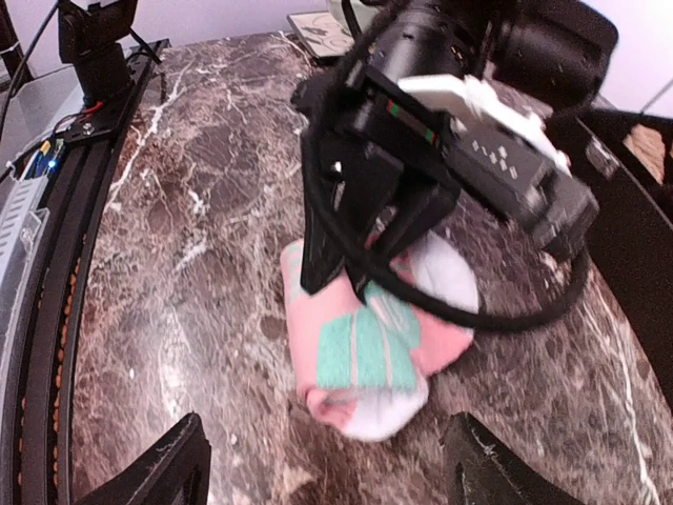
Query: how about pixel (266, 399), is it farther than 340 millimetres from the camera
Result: No.
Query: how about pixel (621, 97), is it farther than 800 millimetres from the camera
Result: No.
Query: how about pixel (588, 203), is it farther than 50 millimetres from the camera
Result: Yes.
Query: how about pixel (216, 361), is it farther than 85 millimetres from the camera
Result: Yes.
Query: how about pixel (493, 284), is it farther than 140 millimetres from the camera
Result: Yes.
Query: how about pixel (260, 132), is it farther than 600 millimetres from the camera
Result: No.
